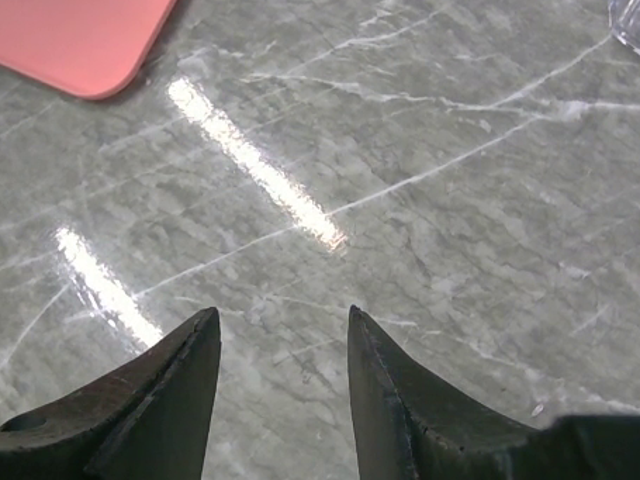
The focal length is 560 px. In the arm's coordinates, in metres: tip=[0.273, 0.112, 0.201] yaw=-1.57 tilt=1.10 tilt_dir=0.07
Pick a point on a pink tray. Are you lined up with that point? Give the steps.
Pink tray: pixel (62, 0)
Where the gripper would land, going straight down: (336, 354)
Gap right in the picture: about -0.200 m
Gap up in the picture: about 0.259 m
Picture right, in the arm's axes = (cos(yaw), sin(yaw)) = (cos(-1.57), sin(-1.57)) = (0.001, -1.000)
Picture up, in the arm's axes = (-sin(yaw), cos(yaw)) = (1.000, 0.001)
Move = gap right * picture right + gap up * picture up = -0.200 * (0.001, -1.000) + 0.259 * (1.000, 0.001) = (0.259, 0.200) m
Target = tip + move = (0.273, 0.112) + (0.259, 0.200) = (0.532, 0.312) m
Length of the move = sqrt(0.259^2 + 0.200^2) = 0.327 m
Lined up (within 0.02 m)? 0.327 >= 0.02, so no
